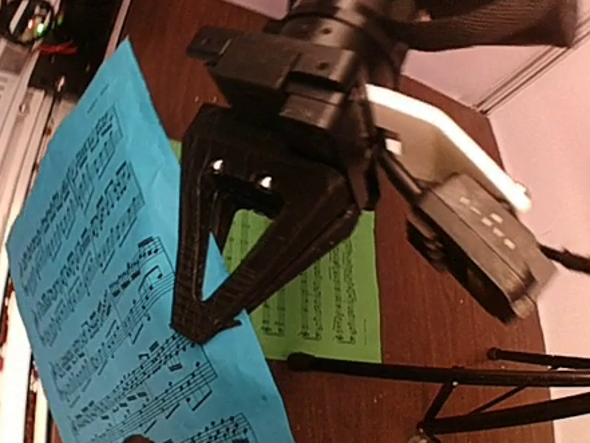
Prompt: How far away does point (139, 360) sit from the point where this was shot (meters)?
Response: 0.189m

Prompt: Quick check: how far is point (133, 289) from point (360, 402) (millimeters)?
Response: 331mm

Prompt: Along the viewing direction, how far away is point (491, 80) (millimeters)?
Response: 843mm

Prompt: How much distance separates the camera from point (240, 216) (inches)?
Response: 18.1in

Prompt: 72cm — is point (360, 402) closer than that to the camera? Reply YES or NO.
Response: YES

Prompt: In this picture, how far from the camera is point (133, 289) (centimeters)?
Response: 18.9cm

